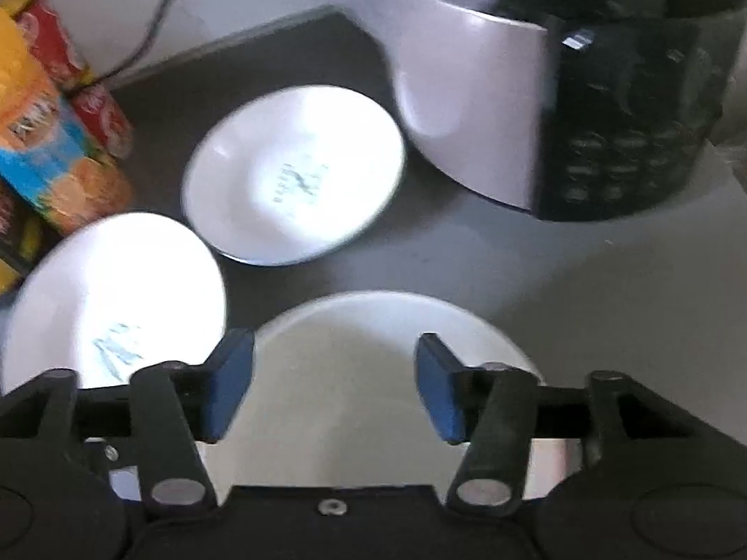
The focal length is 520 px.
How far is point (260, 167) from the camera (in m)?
0.44
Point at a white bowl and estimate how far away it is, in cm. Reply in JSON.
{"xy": [292, 174], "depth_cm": 43.3}
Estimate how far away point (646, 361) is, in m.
0.28
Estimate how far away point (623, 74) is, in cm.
21.4
